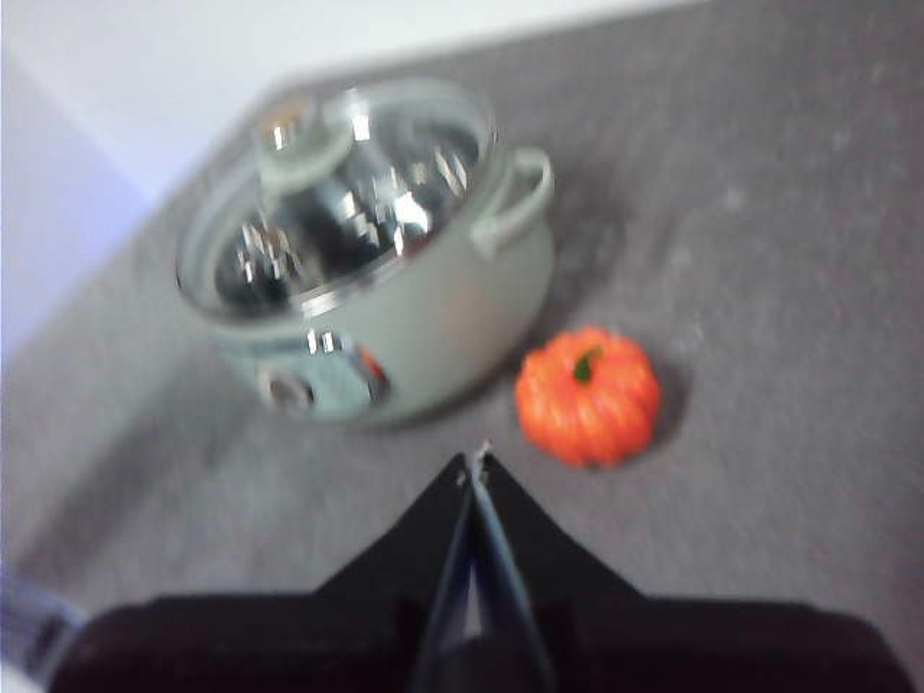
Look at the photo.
Not the length, the width: how wide is the pumpkin at (x=588, y=397)?
[A] 82 mm
[B] 43 mm
A
